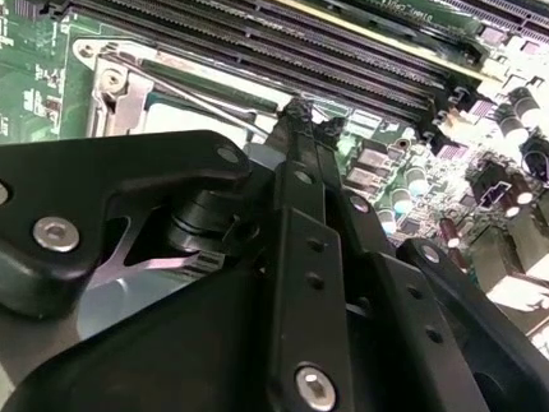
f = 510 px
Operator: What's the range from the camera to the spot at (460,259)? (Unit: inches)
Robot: Depth: 9.5 inches.
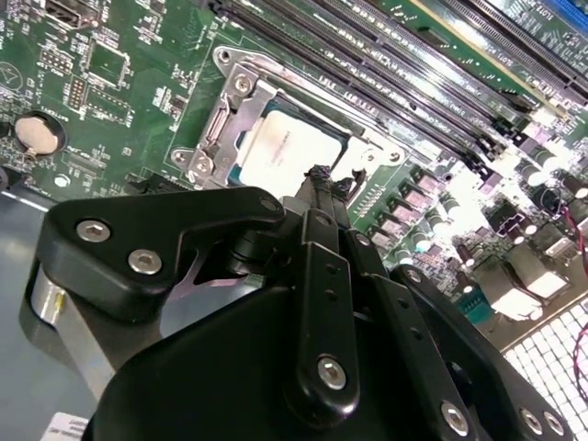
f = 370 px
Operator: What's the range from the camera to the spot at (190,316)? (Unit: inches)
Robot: Depth: 7.8 inches.
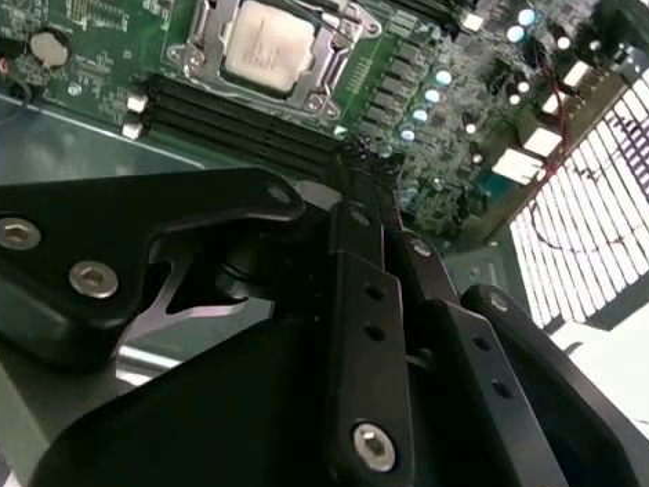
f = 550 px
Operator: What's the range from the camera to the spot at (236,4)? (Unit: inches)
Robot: Depth: 10.5 inches.
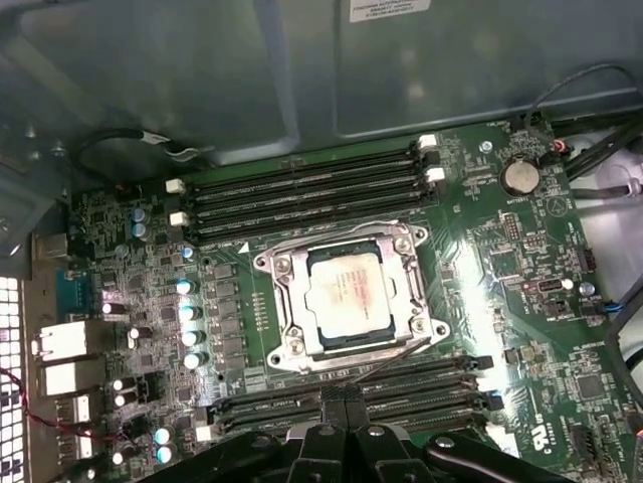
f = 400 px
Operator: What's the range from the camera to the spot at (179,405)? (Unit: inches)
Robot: Depth: 8.7 inches.
